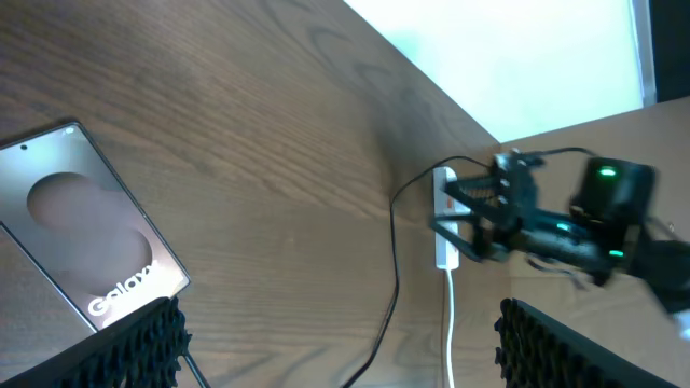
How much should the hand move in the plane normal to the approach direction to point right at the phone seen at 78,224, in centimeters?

20.4 cm to the left; 6.4 cm down.

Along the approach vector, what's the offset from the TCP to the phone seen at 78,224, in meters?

0.154 m.

